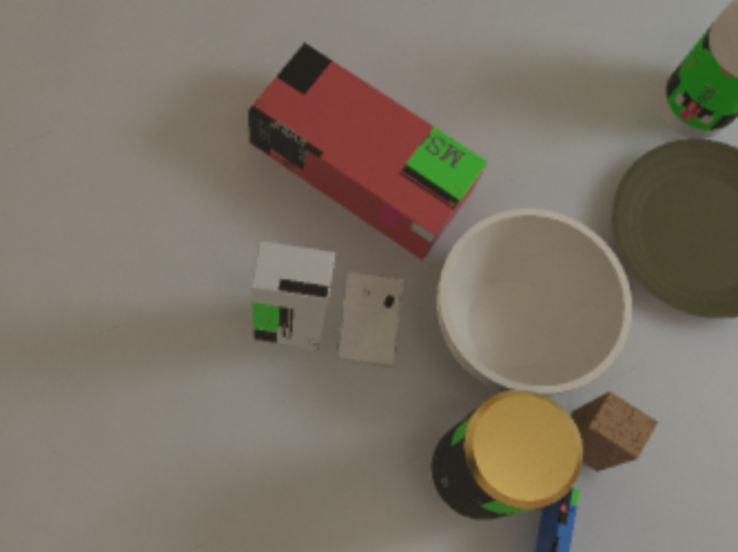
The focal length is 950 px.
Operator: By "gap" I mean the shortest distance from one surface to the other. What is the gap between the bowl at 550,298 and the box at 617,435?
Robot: ~11 mm.
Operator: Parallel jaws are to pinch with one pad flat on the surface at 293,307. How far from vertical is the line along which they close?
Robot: ~90 degrees.
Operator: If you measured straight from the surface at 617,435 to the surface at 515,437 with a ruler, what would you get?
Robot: ~88 mm.
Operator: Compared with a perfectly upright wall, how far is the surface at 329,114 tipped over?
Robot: ~90 degrees.
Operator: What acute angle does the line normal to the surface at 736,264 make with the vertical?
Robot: ~0 degrees.
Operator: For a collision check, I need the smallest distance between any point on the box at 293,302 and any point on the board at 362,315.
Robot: ~13 mm.
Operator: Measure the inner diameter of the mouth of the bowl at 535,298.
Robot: ~114 mm.
